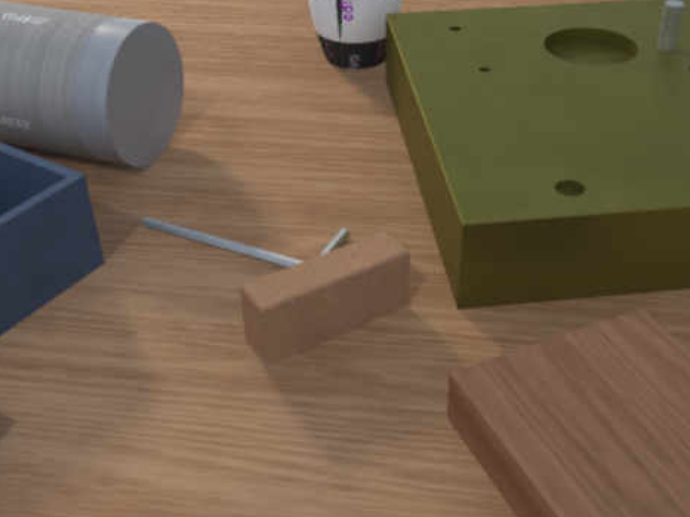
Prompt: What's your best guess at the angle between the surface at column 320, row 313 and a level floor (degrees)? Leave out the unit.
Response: 90

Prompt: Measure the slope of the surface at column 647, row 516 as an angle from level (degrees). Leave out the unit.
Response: 0

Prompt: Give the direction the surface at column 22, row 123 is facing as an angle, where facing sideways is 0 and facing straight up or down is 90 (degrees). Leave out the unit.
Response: 10

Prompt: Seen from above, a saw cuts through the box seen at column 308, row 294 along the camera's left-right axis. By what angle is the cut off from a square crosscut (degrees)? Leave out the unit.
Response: 59

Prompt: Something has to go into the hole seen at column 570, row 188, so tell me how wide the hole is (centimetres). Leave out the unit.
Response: 1

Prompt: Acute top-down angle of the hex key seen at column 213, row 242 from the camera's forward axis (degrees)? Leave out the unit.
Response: 63

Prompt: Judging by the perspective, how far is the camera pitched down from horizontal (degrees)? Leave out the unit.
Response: 36

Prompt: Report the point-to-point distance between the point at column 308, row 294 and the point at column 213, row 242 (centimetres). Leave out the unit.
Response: 7

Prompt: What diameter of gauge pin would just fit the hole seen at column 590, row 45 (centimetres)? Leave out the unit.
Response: 4

